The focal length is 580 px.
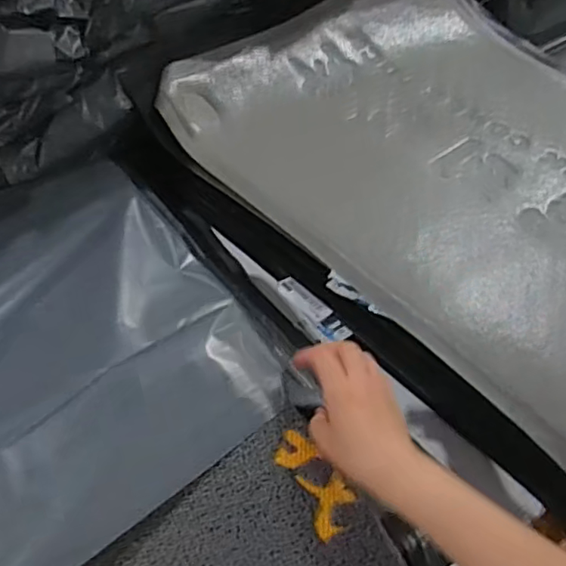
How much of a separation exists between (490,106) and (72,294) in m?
0.628

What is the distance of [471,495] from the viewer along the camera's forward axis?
387 millimetres

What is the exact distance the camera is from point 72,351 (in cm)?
50.2

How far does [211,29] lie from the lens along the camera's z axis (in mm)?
855

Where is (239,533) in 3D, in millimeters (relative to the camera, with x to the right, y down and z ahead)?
(-34, 199, 439)

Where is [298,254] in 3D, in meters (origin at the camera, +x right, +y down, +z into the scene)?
(0.021, -0.031, 0.710)

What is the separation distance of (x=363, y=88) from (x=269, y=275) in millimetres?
331

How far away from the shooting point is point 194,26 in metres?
0.827

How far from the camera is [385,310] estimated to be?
2.046 feet

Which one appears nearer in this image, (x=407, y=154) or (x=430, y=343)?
(x=430, y=343)

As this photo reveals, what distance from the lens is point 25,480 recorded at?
0.423 m

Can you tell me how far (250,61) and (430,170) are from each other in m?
0.311

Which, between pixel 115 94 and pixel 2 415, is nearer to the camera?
pixel 2 415

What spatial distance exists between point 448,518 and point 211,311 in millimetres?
285

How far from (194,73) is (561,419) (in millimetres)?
645

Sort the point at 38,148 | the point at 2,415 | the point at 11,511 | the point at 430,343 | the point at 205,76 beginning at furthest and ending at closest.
the point at 205,76 > the point at 38,148 > the point at 430,343 > the point at 2,415 > the point at 11,511

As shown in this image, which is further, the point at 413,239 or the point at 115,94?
the point at 115,94

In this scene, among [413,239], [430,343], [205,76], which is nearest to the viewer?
[430,343]

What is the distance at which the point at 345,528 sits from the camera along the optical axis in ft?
1.484

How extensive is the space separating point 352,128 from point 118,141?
0.319 meters

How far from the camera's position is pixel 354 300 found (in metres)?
0.657

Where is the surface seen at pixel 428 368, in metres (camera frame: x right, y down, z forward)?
(0.158, 0.094, 0.607)

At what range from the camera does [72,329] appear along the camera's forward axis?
520 millimetres
